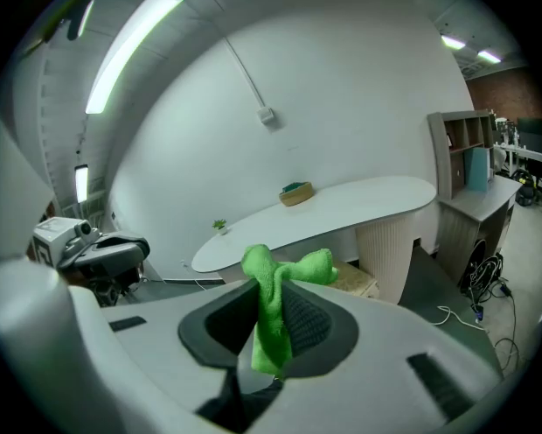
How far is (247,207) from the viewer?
1.03 meters

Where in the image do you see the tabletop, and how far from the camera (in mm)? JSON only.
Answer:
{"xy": [338, 210], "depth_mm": 482}

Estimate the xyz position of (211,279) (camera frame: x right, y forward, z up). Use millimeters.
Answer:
(-803, 1586, -847)

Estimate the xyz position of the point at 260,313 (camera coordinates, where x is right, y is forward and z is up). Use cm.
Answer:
(-0.9, 9.9, -8.4)

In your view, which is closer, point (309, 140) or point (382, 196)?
point (382, 196)

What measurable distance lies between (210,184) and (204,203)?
20.5 centimetres

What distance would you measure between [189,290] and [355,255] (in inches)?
87.13

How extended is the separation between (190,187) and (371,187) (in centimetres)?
135.1

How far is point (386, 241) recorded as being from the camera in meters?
0.43

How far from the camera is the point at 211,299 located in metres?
0.07

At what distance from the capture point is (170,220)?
4.368 ft

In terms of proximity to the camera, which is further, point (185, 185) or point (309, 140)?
point (185, 185)

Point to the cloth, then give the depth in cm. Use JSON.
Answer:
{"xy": [270, 297], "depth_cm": 10.1}

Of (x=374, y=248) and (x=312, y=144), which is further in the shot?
(x=312, y=144)

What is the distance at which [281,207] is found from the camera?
832mm

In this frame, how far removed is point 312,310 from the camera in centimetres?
6.5

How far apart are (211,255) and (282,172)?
0.67 m

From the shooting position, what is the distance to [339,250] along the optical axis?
95.9cm

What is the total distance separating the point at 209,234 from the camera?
1256mm
